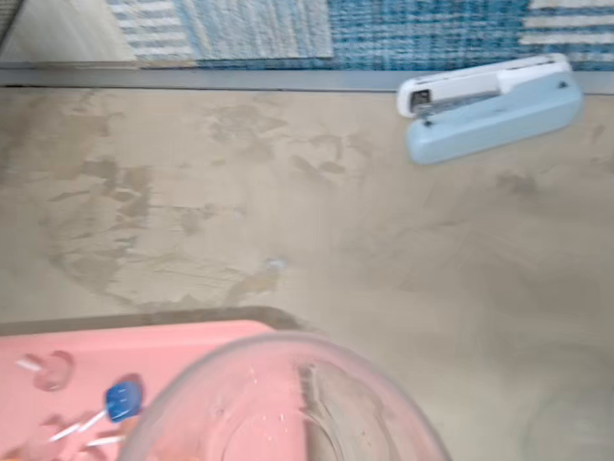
How much does the stapler measure along its longest side? No need to be exact.
=> close to 10 centimetres
